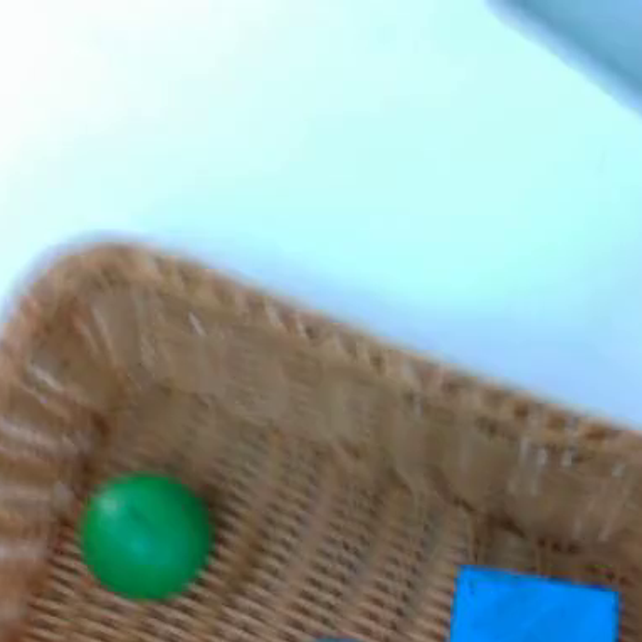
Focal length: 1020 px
Question: Which side of the image, right or left, is nearer to the green ball?
Answer: left

Question: To slide the green ball away from the centre of the photo, which side of it should I push, right or left?
Answer: right

